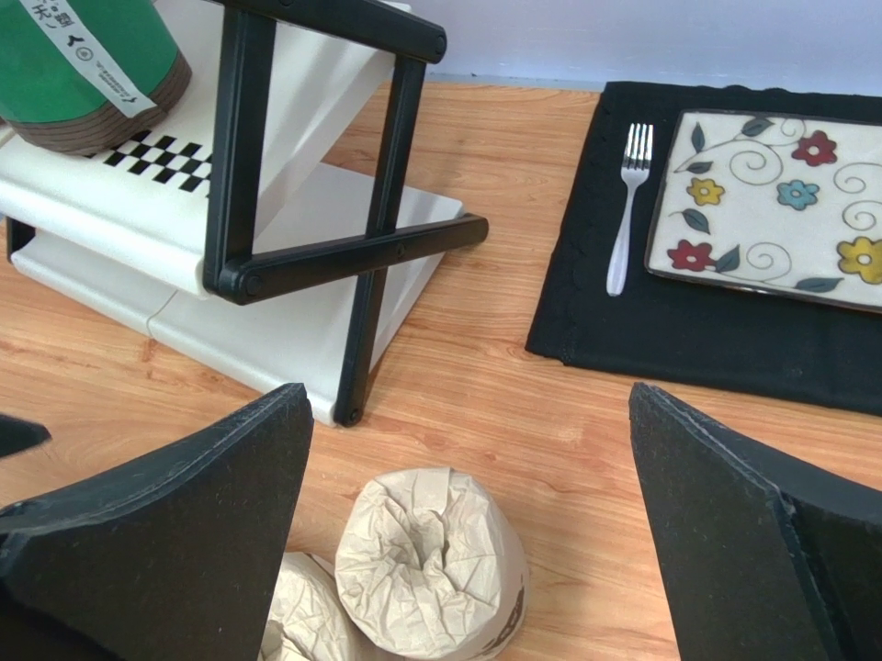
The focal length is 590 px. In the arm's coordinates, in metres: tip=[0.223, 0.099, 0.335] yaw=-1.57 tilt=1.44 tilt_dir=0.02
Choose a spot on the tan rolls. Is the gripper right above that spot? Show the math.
Tan rolls: at (431, 565)
Going straight down, the gripper lands at: (543, 589)
Error right in the picture ≈ -0.056 m
Error up in the picture ≈ -0.002 m
Picture right, in the arm's axes = (cos(yaw), sin(yaw)) = (cos(-1.57), sin(-1.57)) = (0.001, -1.000)
Picture up, in the arm's axes = (-sin(yaw), cos(yaw)) = (1.000, 0.001)
Move = error right × picture right + error up × picture up = -0.056 × (0.001, -1.000) + (-0.002) × (1.000, 0.001) = (-0.002, 0.056) m
Target = tip + move = (0.223, 0.099) + (-0.002, 0.056) = (0.221, 0.155) m
Distance to move = √((-0.002)² + 0.056²) = 0.056 m
Lined up (within 0.02 m)? 0.056 ≥ 0.02, so no
